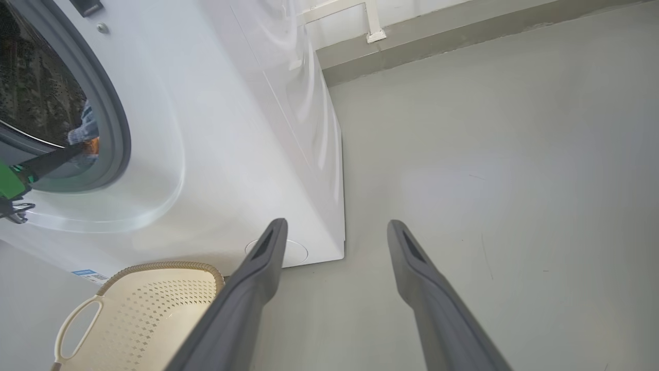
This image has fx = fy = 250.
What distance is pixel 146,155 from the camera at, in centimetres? Close to 30.3 centimetres.
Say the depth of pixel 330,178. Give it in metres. Roughly 0.457 metres.
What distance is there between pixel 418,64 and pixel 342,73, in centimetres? Estimated: 27.9 centimetres.
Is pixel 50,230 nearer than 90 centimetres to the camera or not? Yep.
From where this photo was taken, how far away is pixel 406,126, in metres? Its depth is about 0.680 metres.
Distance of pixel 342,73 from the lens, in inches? I'd estimate 37.0 inches.
